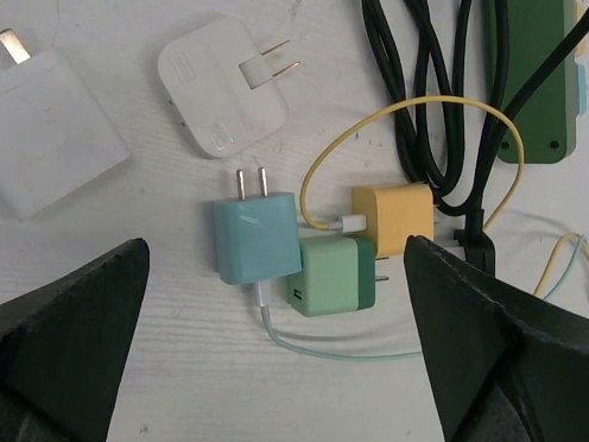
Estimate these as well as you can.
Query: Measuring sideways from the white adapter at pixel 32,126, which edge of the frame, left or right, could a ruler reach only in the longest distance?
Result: right
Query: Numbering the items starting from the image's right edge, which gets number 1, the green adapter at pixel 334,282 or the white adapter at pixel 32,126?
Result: the green adapter
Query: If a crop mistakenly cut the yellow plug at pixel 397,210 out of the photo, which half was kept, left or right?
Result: left
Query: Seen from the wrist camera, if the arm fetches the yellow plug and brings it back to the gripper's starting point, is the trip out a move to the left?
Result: no
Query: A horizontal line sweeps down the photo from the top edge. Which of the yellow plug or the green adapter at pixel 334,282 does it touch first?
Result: the yellow plug
